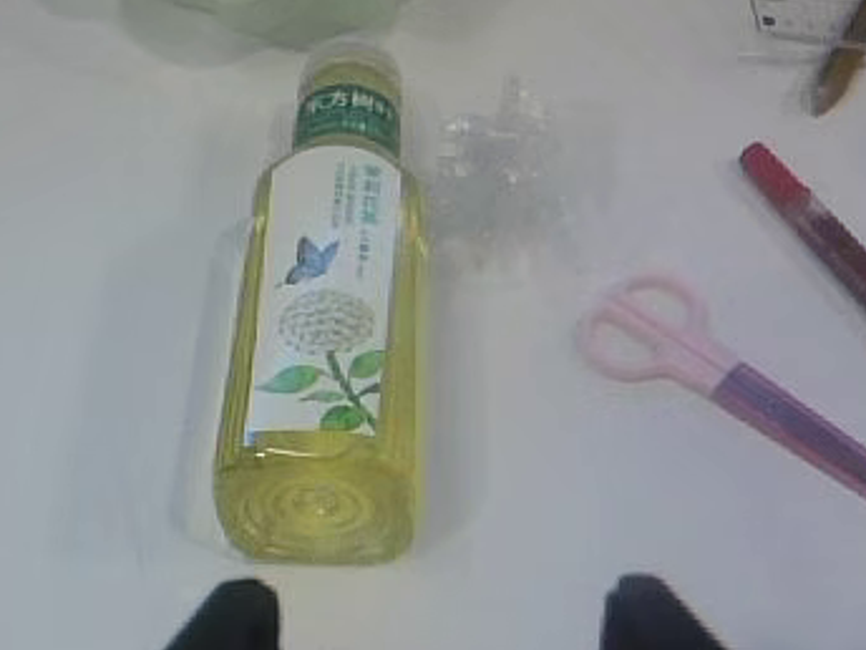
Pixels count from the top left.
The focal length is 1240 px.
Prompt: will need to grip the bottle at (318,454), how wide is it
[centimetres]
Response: 5.8 centimetres wide.

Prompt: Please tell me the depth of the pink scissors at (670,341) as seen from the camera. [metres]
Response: Approximately 0.453 metres.

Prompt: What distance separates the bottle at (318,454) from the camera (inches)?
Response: I'd say 13.6 inches.

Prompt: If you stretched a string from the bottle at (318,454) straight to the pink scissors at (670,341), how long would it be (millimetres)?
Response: I get 164 millimetres.

